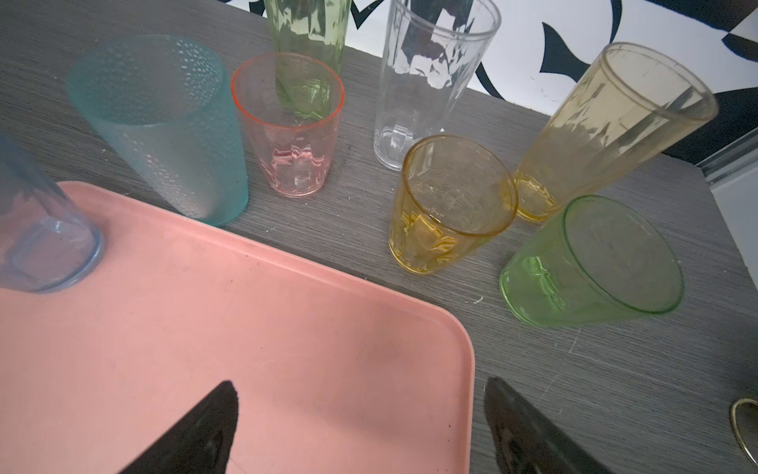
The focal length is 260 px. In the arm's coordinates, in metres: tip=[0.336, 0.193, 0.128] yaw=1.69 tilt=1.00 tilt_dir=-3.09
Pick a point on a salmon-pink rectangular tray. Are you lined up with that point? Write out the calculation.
Salmon-pink rectangular tray: pixel (346, 362)
Spot straight below the gripper: (344, 397)
Offset right in the image ≈ 0.001 m
Offset up in the image ≈ 0.022 m
Image right, in the arm's axes = (cos(yaw), sin(yaw)) = (cos(1.69), sin(1.69)) = (-0.119, 0.993)
Image up, in the arm's axes = (-sin(yaw), cos(yaw)) = (-0.993, -0.119)
Move = offset right * image right + offset up * image up = 0.001 * (-0.119, 0.993) + 0.022 * (-0.993, -0.119) = (-0.022, -0.002) m
Goal = tip + move = (0.336, 0.193) + (-0.022, -0.002) = (0.314, 0.191) m
Distance to move = sqrt((-0.022)^2 + (-0.002)^2) = 0.022 m
Lined up (within 0.02 m)? 0.022 >= 0.02, so no
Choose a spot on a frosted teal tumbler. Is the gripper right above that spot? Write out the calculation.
Frosted teal tumbler: pixel (148, 86)
Spot straight below the gripper: (344, 397)
Offset right in the image ≈ -0.144 m
Offset up in the image ≈ 0.174 m
Image right, in the arm's axes = (cos(yaw), sin(yaw)) = (cos(1.69), sin(1.69)) = (-0.119, 0.993)
Image up, in the arm's axes = (-sin(yaw), cos(yaw)) = (-0.993, -0.119)
Move = offset right * image right + offset up * image up = -0.144 * (-0.119, 0.993) + 0.174 * (-0.993, -0.119) = (-0.156, -0.164) m
Goal = tip + move = (0.336, 0.193) + (-0.156, -0.164) = (0.180, 0.029) m
Distance to move = sqrt((-0.156)^2 + (-0.164)^2) = 0.226 m
Lined up (within 0.02 m)? 0.226 >= 0.02, so no
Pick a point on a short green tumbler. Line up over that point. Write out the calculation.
Short green tumbler: pixel (554, 292)
Spot straight below the gripper: (344, 397)
Offset right in the image ≈ 0.148 m
Offset up in the image ≈ 0.061 m
Image right, in the arm's axes = (cos(yaw), sin(yaw)) = (cos(1.69), sin(1.69)) = (-0.119, 0.993)
Image up, in the arm's axes = (-sin(yaw), cos(yaw)) = (-0.993, -0.119)
Move = offset right * image right + offset up * image up = 0.148 * (-0.119, 0.993) + 0.061 * (-0.993, -0.119) = (-0.078, 0.140) m
Goal = tip + move = (0.336, 0.193) + (-0.078, 0.140) = (0.258, 0.333) m
Distance to move = sqrt((-0.078)^2 + 0.140^2) = 0.160 m
Already lined up (within 0.02 m)? 0.160 >= 0.02, so no
